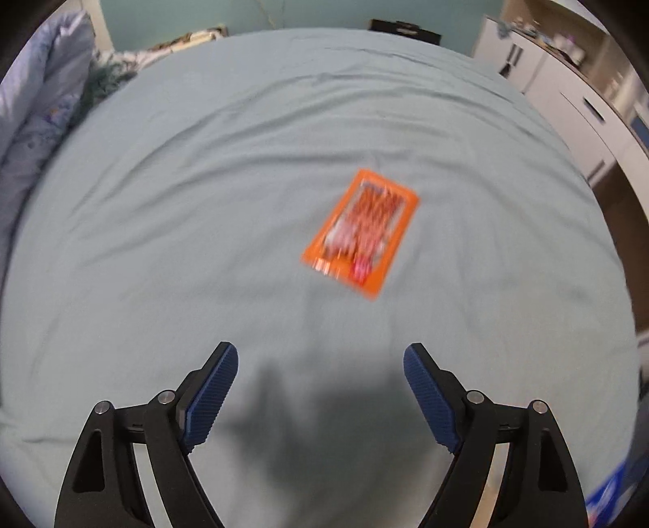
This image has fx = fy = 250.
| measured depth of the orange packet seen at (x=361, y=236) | 20.3 cm |
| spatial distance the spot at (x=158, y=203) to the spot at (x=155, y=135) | 14.4 cm |
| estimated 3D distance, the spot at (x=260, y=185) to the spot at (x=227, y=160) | 5.6 cm |
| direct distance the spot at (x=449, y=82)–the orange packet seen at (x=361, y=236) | 45.2 cm |
